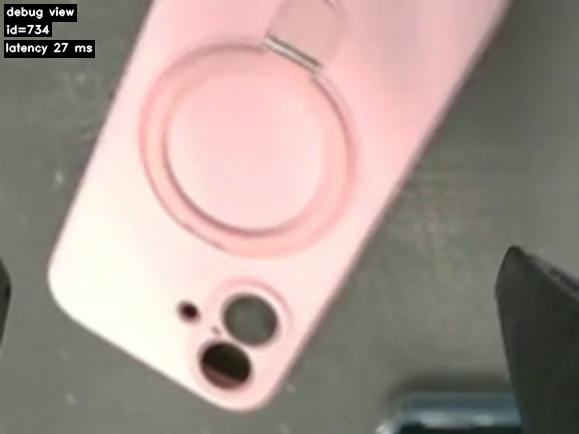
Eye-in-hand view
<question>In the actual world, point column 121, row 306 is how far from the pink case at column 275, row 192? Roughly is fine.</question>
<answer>approx 6 cm</answer>
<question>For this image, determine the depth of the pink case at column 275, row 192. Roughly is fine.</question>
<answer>It's about 21 cm away.</answer>
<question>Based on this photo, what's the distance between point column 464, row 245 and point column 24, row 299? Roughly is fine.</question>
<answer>Roughly 14 cm in a straight line.</answer>
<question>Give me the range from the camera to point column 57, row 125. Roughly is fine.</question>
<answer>About 24 cm from the camera.</answer>
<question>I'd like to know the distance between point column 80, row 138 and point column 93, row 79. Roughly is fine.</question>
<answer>About 2 cm apart.</answer>
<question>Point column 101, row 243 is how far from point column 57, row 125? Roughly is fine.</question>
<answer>~4 cm</answer>
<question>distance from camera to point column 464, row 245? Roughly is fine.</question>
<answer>22 cm from the camera.</answer>
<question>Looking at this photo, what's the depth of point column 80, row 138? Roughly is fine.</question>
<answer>Maybe 23 cm.</answer>
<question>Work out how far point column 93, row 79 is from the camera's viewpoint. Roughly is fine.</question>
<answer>It's roughly 23 cm from the lens.</answer>
